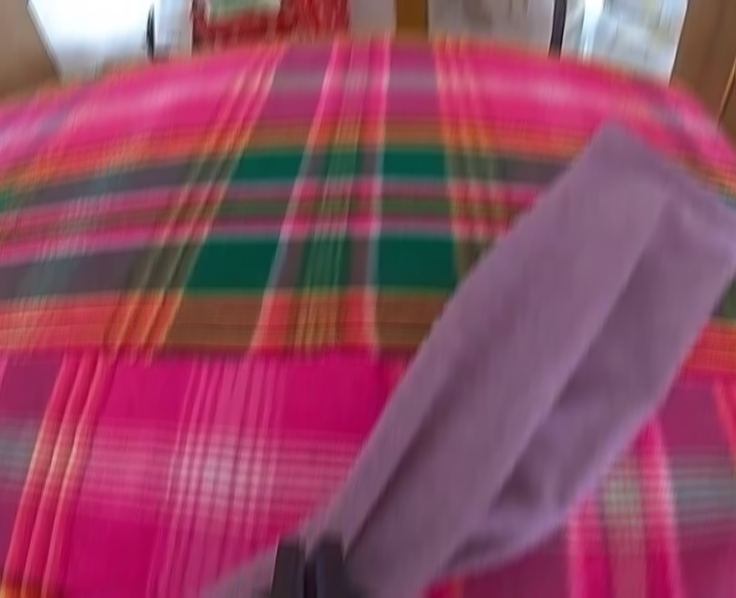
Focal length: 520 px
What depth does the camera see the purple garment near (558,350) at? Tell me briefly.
Depth: 17.5 centimetres.
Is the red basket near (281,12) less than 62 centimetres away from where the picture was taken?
no
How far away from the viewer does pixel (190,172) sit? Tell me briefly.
27.9 centimetres from the camera.
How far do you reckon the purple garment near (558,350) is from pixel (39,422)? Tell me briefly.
Just about 20.7 centimetres.
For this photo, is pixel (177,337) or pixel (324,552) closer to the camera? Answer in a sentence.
That's pixel (324,552).
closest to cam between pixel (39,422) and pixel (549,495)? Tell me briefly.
Pixel (549,495), it seems.
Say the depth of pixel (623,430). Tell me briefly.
Somewhere near 16.8 centimetres.
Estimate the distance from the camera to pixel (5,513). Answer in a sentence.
That's 15.2 centimetres.
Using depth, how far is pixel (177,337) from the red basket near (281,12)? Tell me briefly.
~92.0 centimetres
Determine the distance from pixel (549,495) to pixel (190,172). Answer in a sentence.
I get 24.6 centimetres.
